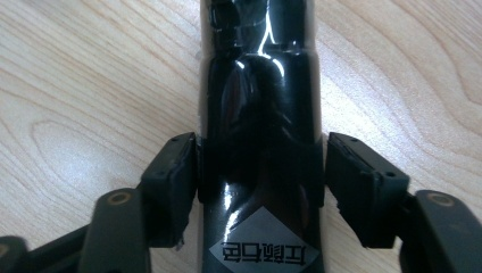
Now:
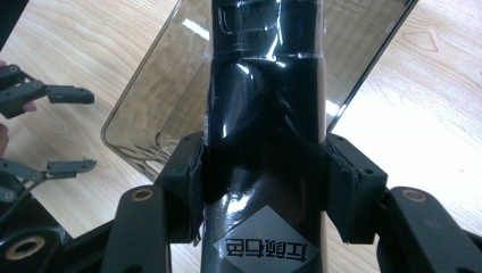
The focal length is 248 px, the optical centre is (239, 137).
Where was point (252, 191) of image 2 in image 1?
moved
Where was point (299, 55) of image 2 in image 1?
moved
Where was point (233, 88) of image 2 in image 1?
moved
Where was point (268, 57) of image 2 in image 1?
moved
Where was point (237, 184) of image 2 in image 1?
moved
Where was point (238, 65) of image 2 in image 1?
moved
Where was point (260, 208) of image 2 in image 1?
moved
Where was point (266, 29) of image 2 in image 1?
moved
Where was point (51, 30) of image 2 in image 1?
out of view
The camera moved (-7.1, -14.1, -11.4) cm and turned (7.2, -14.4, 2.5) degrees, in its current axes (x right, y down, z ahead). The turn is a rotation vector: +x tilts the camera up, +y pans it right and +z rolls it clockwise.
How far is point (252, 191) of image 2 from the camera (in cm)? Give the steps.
Same point in image 1: it moved, so can't triangulate
Depth by eye ≈ 7.7 cm
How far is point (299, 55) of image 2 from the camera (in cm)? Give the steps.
Same point in image 1: it moved, so can't triangulate
Depth by eye ≈ 7.5 cm
